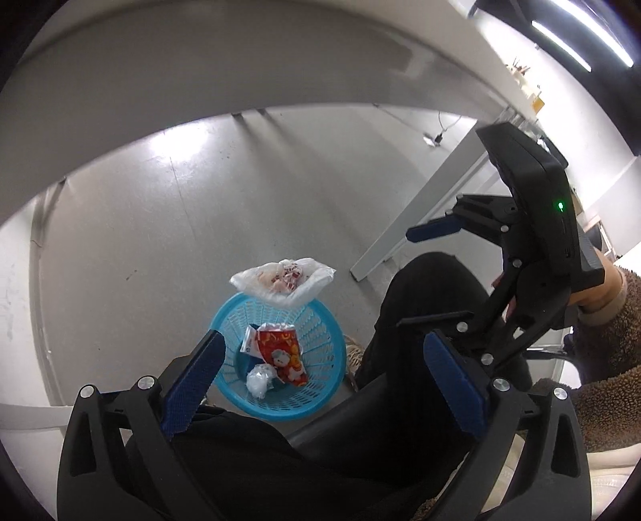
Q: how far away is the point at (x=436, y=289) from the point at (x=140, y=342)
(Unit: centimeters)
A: 67.1
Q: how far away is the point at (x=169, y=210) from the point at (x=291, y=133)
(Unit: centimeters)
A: 64.7
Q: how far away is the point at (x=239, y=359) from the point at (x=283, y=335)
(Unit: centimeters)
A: 12.7
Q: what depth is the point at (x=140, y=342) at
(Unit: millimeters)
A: 495
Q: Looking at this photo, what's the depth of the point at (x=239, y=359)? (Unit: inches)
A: 21.4
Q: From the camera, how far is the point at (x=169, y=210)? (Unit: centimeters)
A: 67.3
